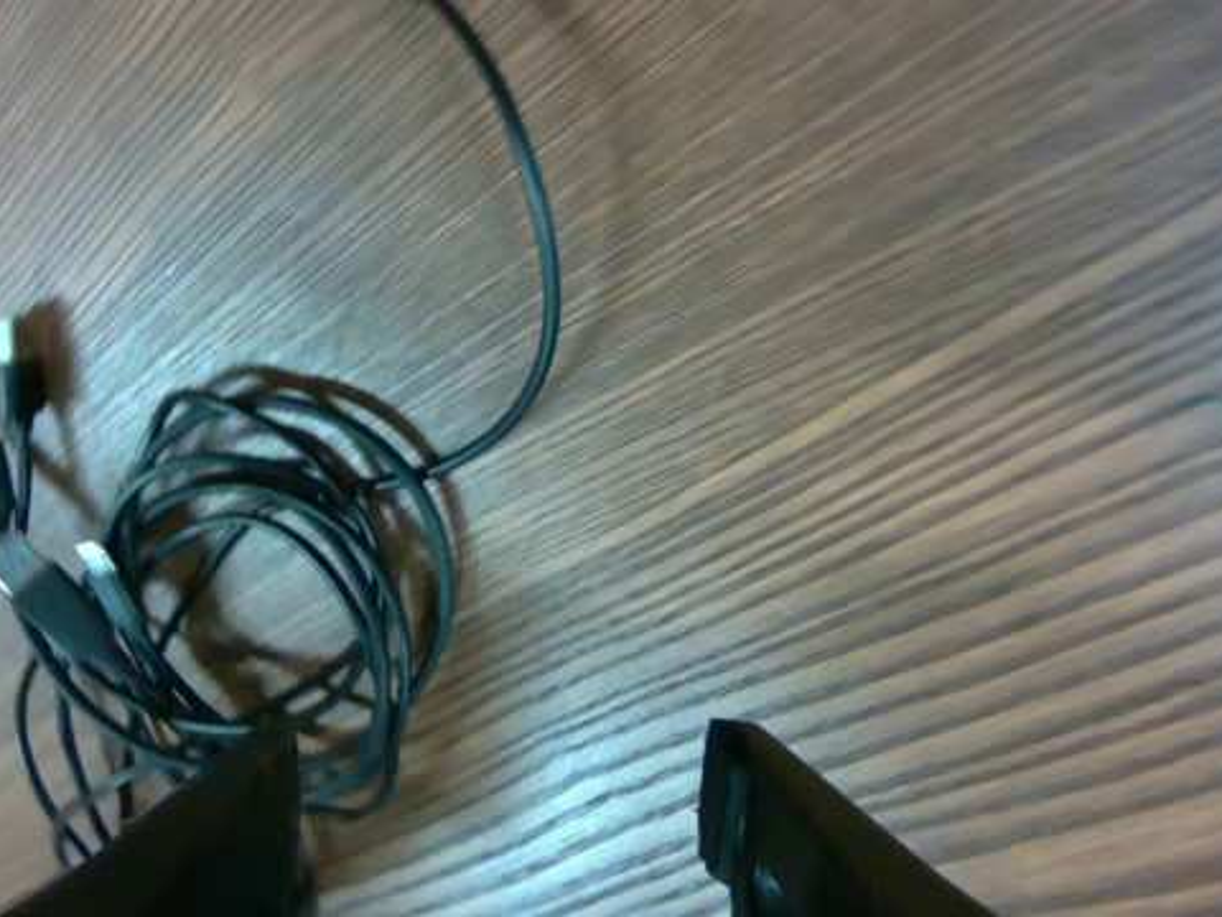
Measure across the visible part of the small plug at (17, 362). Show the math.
True size ≈ 3.1 cm
Opposite edges: (14, 316), (23, 428)
Size in pixels = √((23 - 14)² + (428 - 316)²) = 112 px
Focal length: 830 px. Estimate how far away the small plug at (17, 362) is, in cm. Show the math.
Depth = focal length · true size / size in pixels = 830 · 3.1 / 112 = 23.0 cm
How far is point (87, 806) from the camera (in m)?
0.275
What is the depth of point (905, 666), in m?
0.177
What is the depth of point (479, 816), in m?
0.228
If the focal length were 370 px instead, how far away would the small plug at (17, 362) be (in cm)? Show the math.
Depth = focal length · true size / size in pixels = 370 · 3.1 / 112 = 10.2 cm
